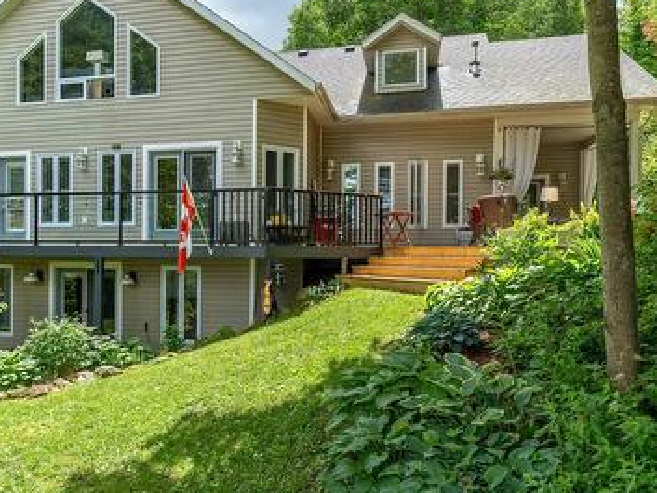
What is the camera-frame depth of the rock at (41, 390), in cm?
848.0
